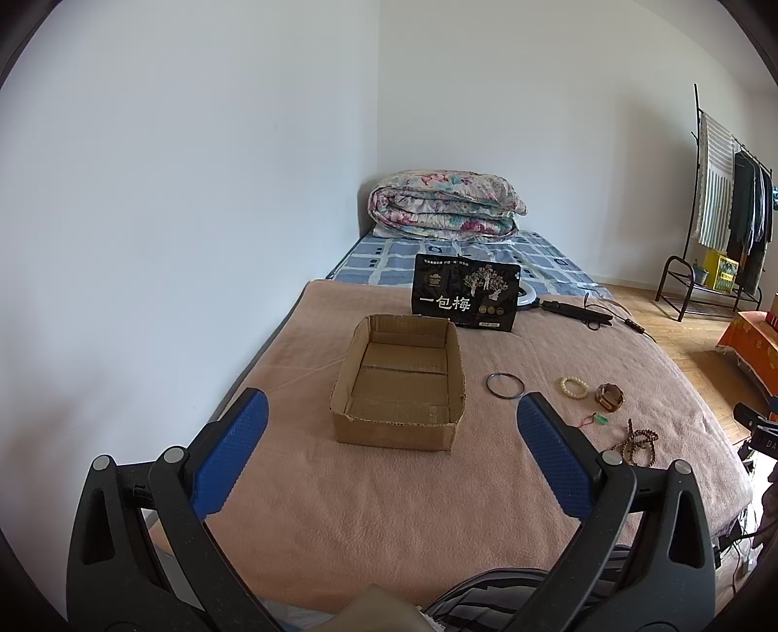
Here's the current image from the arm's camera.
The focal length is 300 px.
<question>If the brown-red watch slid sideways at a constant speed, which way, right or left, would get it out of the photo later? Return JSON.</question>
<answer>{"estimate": "left"}</answer>
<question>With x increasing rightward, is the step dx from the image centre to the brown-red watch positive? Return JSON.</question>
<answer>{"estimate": "yes"}</answer>
